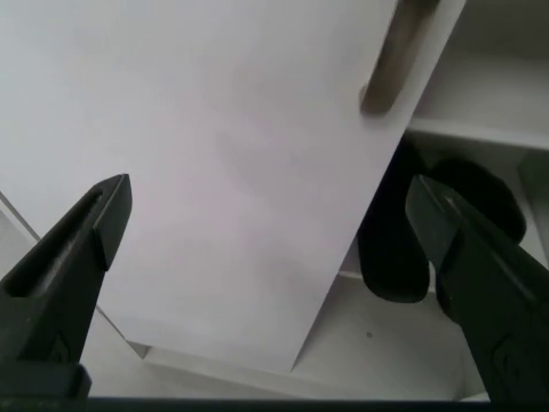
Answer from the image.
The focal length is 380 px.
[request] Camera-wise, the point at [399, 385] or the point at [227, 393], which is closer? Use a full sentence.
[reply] Between the point at [399, 385] and the point at [227, 393], the lens is nearest to the point at [399, 385].
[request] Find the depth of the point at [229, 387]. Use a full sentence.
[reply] Looking through the camera, the point at [229, 387] is about 632 mm away.
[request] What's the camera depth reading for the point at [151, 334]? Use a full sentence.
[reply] The camera sees the point at [151, 334] at a depth of 544 mm.
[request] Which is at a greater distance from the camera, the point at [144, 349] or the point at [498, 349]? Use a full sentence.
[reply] Looking at the point at [144, 349] and the point at [498, 349], the one further back is the point at [144, 349].
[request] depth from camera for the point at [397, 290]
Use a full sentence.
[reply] The estimated depth of the point at [397, 290] from the camera is 391 mm.
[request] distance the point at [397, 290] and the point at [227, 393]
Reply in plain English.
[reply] Straight-line distance, the point at [397, 290] to the point at [227, 393]: 390 mm.
